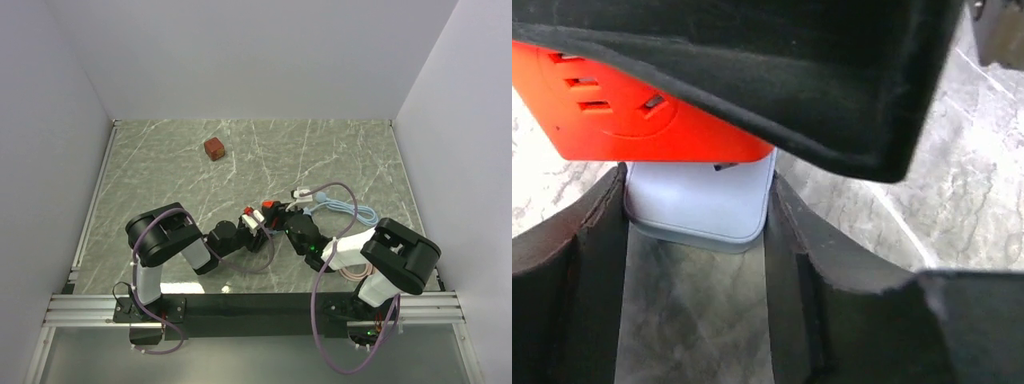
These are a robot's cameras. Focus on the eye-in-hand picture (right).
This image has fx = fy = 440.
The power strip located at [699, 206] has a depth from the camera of 13 cm.
